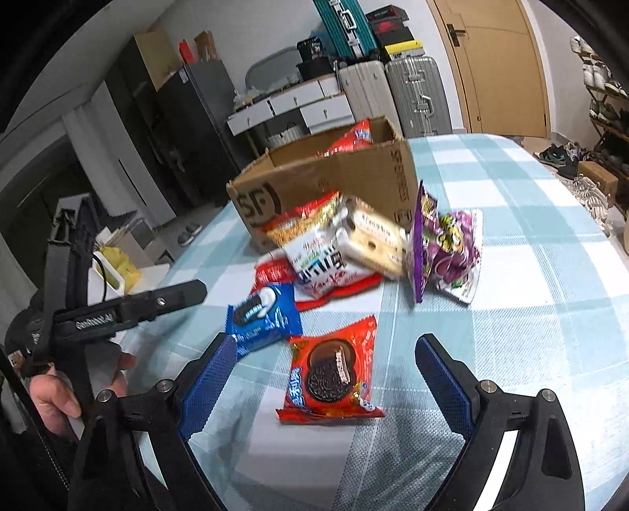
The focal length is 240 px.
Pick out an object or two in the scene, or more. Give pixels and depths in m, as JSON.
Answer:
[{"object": "beige bar", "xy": [373, 240], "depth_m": 0.196}, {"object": "red packet", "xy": [353, 138], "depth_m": 0.217}, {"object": "blue cookie pack", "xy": [263, 315], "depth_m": 0.191}, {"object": "noodle bag", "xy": [318, 244], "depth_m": 0.192}, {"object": "open cardboard box", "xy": [353, 169], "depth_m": 0.201}, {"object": "red cookie pack", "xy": [333, 374], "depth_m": 0.132}]

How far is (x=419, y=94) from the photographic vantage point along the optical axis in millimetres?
1116

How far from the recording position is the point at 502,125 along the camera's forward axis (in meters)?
1.365

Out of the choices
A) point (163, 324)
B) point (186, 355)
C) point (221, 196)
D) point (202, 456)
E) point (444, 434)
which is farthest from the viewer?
point (221, 196)

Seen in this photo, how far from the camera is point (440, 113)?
1164 millimetres

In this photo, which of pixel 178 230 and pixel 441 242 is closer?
pixel 441 242

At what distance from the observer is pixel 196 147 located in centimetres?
166.0

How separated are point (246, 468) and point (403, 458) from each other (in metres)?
0.109

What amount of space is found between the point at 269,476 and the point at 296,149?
39.4 cm

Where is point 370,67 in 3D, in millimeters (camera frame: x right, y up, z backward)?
(278, 1268, -1077)

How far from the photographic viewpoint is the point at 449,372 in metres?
0.077

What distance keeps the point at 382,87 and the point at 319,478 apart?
1702mm

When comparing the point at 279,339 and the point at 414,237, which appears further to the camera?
the point at 279,339

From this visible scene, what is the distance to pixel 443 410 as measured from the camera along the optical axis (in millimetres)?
76

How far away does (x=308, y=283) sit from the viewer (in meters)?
0.201

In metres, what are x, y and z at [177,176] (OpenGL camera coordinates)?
(-1.485, 0.958, -1.954)

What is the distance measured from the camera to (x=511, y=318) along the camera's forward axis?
137 mm

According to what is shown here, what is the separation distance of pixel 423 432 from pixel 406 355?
2.23 inches
